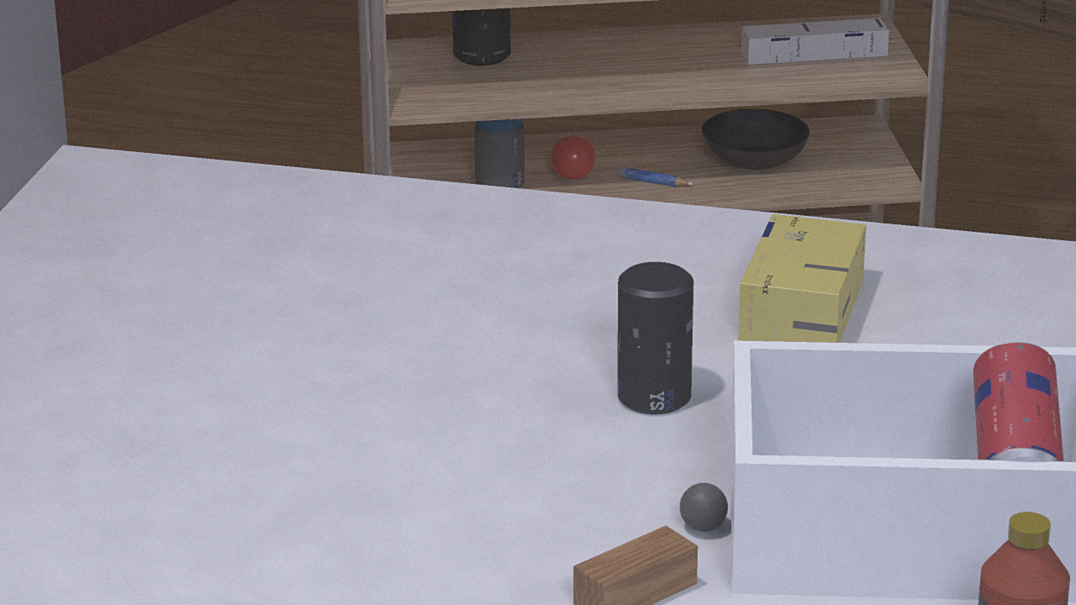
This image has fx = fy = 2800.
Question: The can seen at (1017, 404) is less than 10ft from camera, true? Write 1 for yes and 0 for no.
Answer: 1

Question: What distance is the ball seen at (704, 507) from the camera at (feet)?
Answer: 7.5

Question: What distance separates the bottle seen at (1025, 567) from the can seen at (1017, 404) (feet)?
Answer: 0.7

